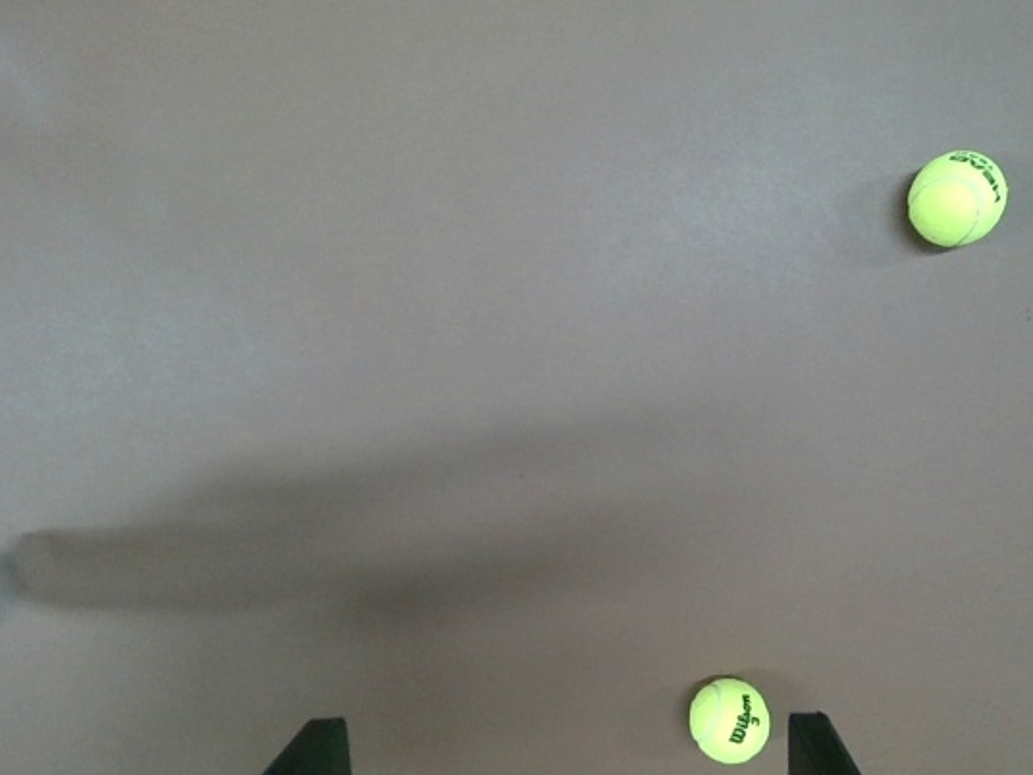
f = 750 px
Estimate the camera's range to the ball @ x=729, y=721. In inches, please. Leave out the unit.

24.3

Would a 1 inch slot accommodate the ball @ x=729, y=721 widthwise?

No.

